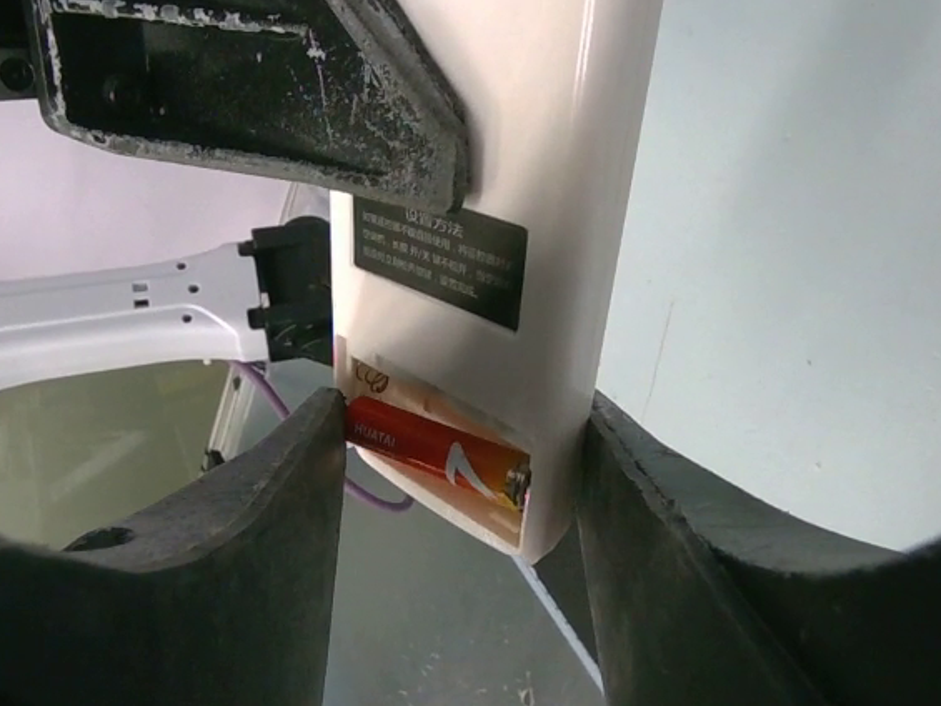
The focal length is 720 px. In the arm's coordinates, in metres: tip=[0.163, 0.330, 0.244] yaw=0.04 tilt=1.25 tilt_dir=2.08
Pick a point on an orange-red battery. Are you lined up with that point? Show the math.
Orange-red battery: pixel (480, 465)
Going straight down, the gripper lands at: (925, 405)
Offset right in the image ≈ 0.023 m, after correcting for the viewing angle (in raw pixels, the point is left of the landing spot)
Offset up in the image ≈ -0.011 m
Image right, in the arm's axes = (cos(yaw), sin(yaw)) = (cos(0.04), sin(0.04)) = (0.999, 0.040)
Image up, in the arm's axes = (-sin(yaw), cos(yaw)) = (-0.040, 0.999)
Move = offset right × image right + offset up × image up = 0.023 × (0.999, 0.040) + (-0.011) × (-0.040, 0.999) = (0.023, -0.010) m
Goal = tip + move = (0.163, 0.330) + (0.023, -0.010) = (0.186, 0.320) m
Length of the move = √(0.023² + (-0.010)²) = 0.025 m
Lined up (within 0.02 m)? 0.025 ≥ 0.02, so no
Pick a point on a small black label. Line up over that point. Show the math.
Small black label: pixel (455, 253)
Going straight down, the gripper lands at: (925, 405)
Offset right in the image ≈ 0.033 m, after correcting for the viewing angle (in raw pixels, the point is left of the landing spot)
Offset up in the image ≈ 0.023 m
Image right, in the arm's axes = (cos(yaw), sin(yaw)) = (cos(0.04), sin(0.04)) = (0.999, 0.040)
Image up, in the arm's axes = (-sin(yaw), cos(yaw)) = (-0.040, 0.999)
Move = offset right × image right + offset up × image up = 0.033 × (0.999, 0.040) + 0.023 × (-0.040, 0.999) = (0.032, 0.024) m
Goal = tip + move = (0.163, 0.330) + (0.032, 0.024) = (0.195, 0.354) m
Length of the move = √(0.032² + 0.024²) = 0.040 m
Lined up before moving (within 0.02 m)? 0.040 ≥ 0.02, so no
